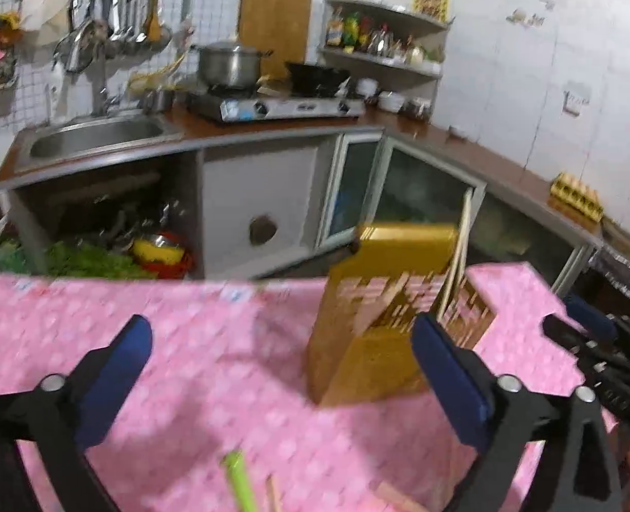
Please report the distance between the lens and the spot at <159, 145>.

741 millimetres

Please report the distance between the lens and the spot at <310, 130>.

1074 millimetres

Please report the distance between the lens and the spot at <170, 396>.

264 millimetres

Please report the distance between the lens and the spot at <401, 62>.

1447 millimetres

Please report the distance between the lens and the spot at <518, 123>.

1339 millimetres

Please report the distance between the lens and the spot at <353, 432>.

276 millimetres

